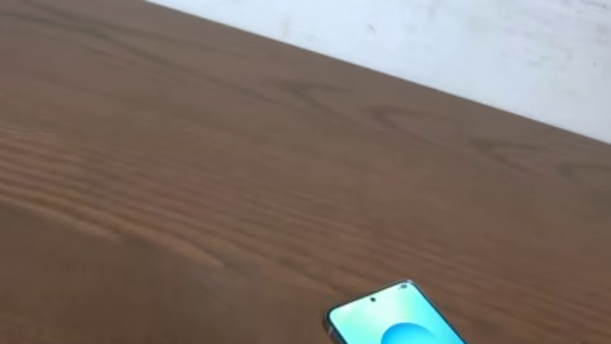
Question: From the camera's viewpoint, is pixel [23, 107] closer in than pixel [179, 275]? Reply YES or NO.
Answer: NO.

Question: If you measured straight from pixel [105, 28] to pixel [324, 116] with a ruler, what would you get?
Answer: 221 mm.

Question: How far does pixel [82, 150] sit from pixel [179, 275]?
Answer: 127 mm.

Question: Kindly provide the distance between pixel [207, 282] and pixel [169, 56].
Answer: 274 mm.

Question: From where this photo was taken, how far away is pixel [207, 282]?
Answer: 306 mm.

